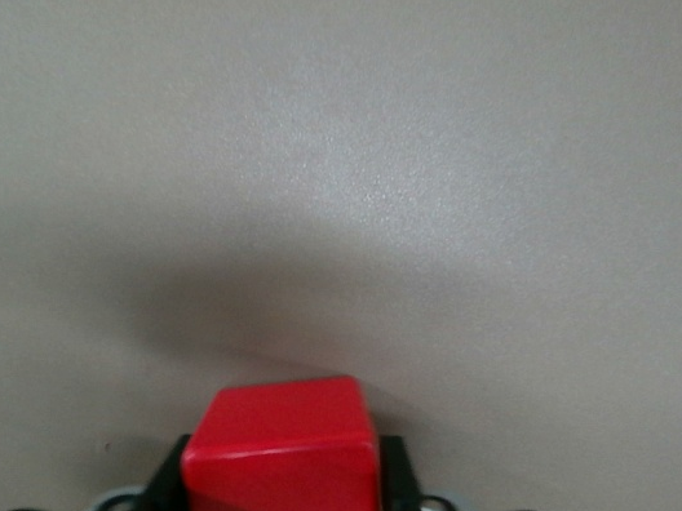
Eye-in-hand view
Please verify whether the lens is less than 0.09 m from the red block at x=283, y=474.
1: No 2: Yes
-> 1
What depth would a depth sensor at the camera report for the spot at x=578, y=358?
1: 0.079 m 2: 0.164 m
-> 2
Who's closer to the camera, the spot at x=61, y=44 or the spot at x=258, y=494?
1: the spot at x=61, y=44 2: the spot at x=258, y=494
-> 2
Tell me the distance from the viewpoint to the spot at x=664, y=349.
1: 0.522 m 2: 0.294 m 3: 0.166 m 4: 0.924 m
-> 3
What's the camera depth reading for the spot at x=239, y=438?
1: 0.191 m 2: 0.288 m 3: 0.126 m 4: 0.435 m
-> 3
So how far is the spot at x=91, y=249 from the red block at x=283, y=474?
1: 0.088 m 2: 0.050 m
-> 1
